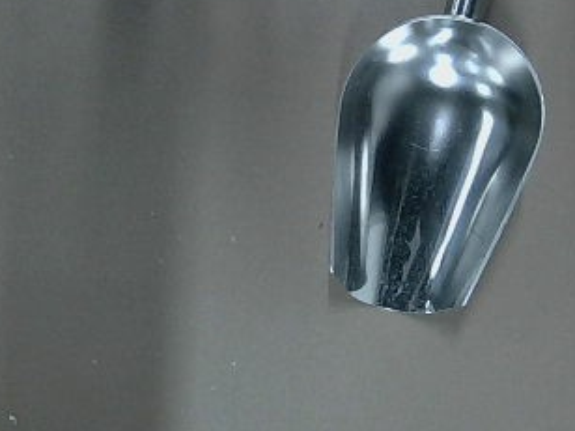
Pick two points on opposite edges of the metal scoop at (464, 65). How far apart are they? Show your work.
Real size: about 8.1 cm
Edges: (363, 57), (534, 72)
Size in the image = sqrt((534 - 363)^2 + (72 - 57)^2) = 172 px
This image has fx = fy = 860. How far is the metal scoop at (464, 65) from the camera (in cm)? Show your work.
Depth = focal length * real size / size in the image = 860 * 8.1 / 172 = 40.5 cm
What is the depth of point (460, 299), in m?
0.43
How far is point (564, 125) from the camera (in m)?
0.46
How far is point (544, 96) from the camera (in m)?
0.46
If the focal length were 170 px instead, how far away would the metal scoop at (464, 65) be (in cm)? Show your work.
Depth = focal length * real size / size in the image = 170 * 8.1 / 172 = 8.0 cm
